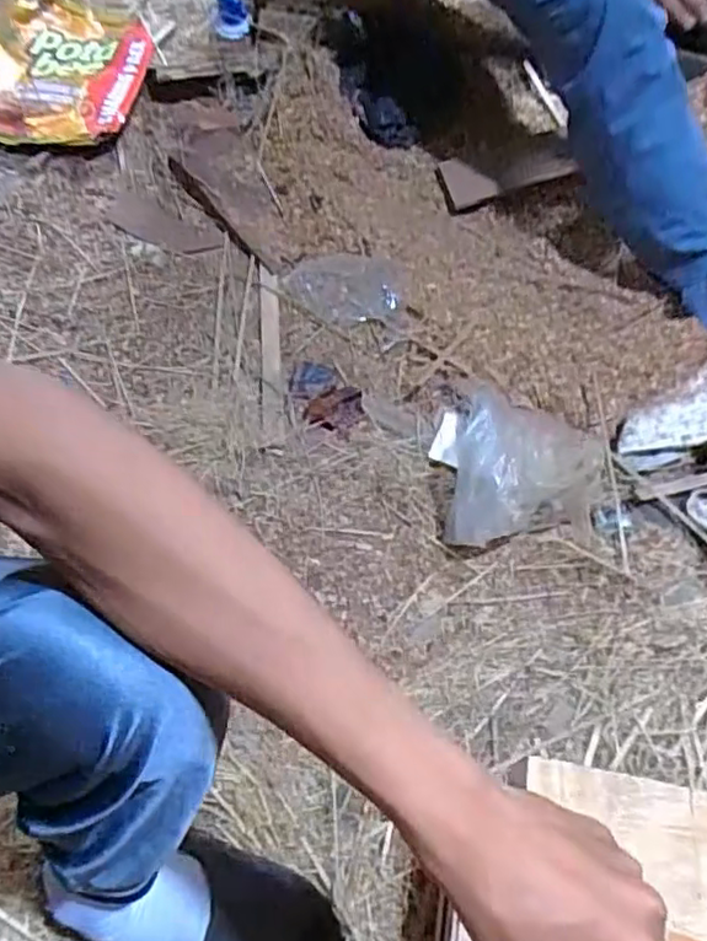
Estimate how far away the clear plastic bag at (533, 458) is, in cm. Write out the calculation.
Edges: (487, 386), (487, 548)
Real size ≈ 18.8 cm
Apparent size = 548 − 386 = 162 px
Focal length ≈ 750 px
Distance from the camera = focal length × real size ÷ apparent size = 750 × 18.8 ÷ 162 = 87.0 cm
